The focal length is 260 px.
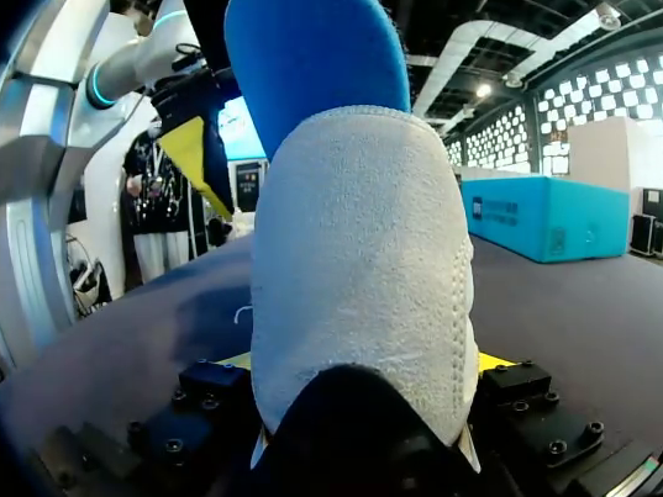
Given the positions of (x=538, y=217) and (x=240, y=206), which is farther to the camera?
(x=240, y=206)

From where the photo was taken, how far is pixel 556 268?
11.15 inches

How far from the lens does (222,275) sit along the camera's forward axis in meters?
0.373

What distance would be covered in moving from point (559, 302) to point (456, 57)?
5952mm

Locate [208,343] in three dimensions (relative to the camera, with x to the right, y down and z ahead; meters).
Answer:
(-0.104, 0.076, 0.188)

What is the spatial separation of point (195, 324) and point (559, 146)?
6759 mm

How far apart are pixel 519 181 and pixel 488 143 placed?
7294mm

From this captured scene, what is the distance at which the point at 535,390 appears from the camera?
0.055 metres

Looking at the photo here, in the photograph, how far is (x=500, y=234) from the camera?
442 mm

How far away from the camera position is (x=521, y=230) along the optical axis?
36.6cm

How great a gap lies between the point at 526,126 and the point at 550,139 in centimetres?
83.2

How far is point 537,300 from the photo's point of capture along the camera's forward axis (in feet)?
0.674

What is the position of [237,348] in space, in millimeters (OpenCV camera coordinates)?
(-75, 76, 182)

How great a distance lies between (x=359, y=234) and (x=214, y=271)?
0.395 meters

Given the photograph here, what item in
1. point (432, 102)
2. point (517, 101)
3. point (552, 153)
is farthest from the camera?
point (432, 102)

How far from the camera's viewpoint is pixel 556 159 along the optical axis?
4.012 meters

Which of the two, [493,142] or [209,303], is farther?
[493,142]

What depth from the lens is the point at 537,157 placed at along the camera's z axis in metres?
4.570

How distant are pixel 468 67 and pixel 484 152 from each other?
8.130 ft

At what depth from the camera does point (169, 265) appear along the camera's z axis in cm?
134.6

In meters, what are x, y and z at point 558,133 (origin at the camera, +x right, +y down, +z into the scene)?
(5.019, -2.716, 3.762)

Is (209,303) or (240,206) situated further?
(240,206)

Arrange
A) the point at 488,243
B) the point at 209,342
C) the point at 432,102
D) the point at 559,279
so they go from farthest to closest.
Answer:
1. the point at 432,102
2. the point at 488,243
3. the point at 559,279
4. the point at 209,342
